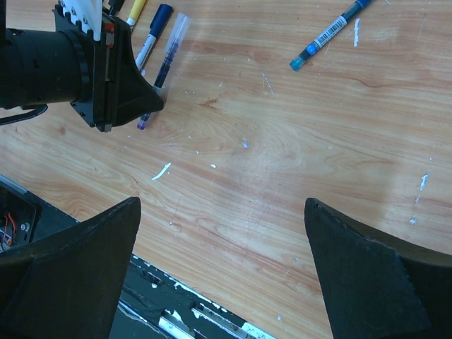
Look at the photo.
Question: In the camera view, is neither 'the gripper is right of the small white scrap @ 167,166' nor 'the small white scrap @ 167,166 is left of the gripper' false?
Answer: yes

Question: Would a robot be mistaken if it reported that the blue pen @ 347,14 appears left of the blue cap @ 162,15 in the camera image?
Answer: yes

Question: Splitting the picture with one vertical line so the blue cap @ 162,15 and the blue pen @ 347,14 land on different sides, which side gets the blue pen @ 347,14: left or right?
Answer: right

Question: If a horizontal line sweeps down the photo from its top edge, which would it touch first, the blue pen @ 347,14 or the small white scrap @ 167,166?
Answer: the blue pen

